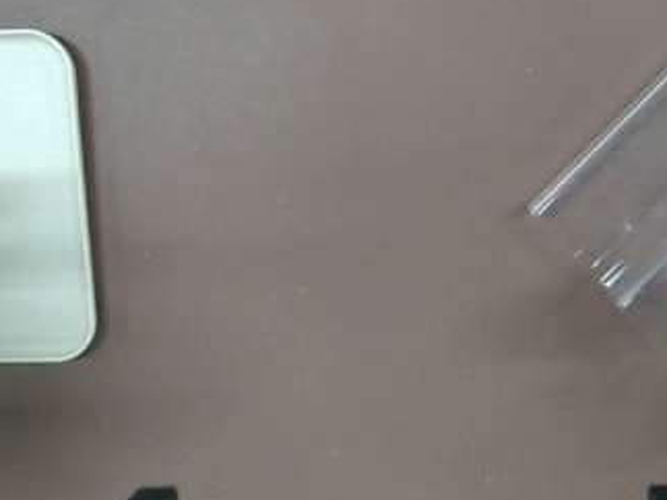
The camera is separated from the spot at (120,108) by 651 millimetres.
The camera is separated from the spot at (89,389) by 701 millimetres.
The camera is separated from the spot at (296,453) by 678 millimetres.
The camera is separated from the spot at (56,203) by 673 millimetres.
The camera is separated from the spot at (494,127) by 599 millimetres.
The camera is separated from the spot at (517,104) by 592 millimetres.
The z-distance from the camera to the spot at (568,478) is 640 millimetres.
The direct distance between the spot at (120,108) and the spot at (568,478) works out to 450 millimetres.
